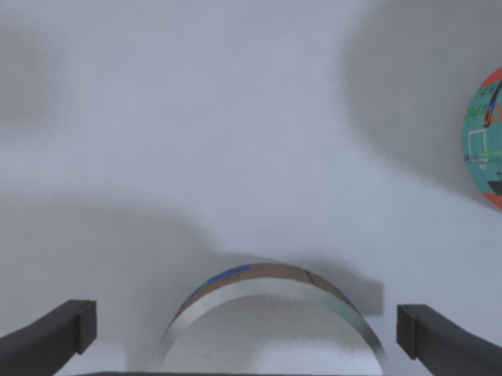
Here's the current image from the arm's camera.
With respect to the gripper, is the point at column 369, row 202 located on the left or on the right? -> right
With respect to the gripper, is the point at column 369, row 68 located on the left or on the right? -> right
Give the straight-line distance between the can at column 270, row 327 and the tool tip. -> 0.014 meters
Is it an upward or downward move in the gripper's image to point at the point at column 369, row 68? -> up
Is the point at column 369, row 68 still farther away than 0.04 meters along the line the tool tip is pointing? -> no
Where is the point at column 369, row 202 vertically relative to where my hand is pointing, in the wrist camera image? -> 0.040 meters up
